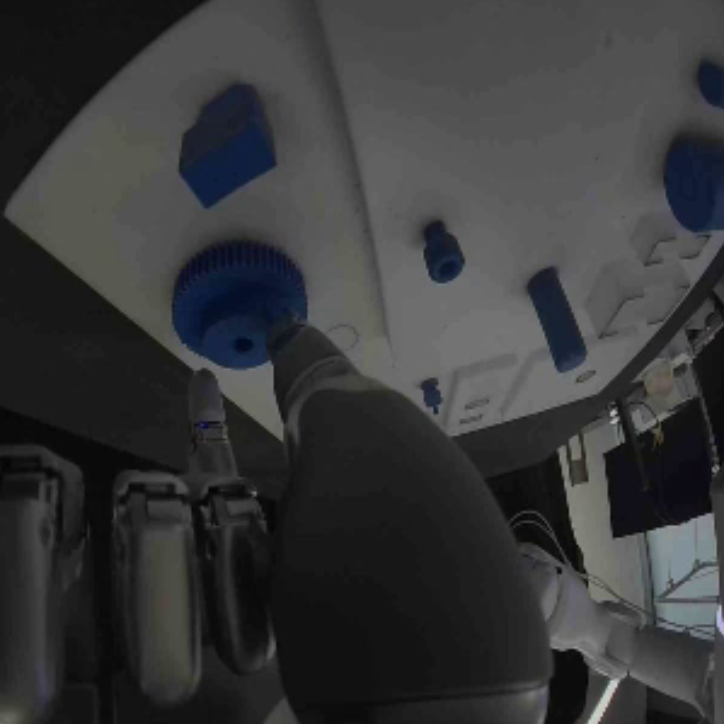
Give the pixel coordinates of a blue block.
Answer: column 223, row 139
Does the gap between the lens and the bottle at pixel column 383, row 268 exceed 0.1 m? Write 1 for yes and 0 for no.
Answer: I don't see any bottle in this image.
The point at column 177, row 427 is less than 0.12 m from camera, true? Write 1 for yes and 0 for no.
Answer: 0
